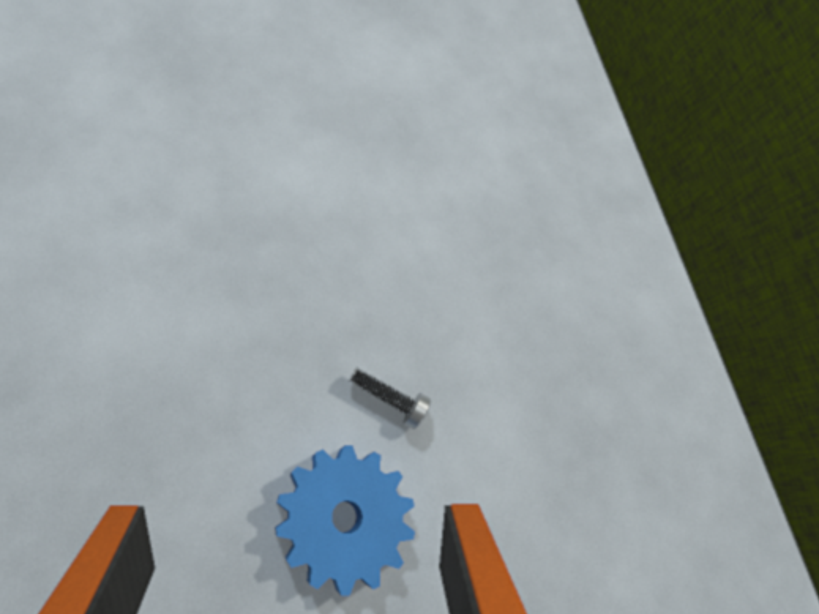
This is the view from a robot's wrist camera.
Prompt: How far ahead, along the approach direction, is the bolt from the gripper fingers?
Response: 10.0 cm

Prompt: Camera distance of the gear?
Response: 19.9 cm

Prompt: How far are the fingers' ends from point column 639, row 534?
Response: 18.2 cm

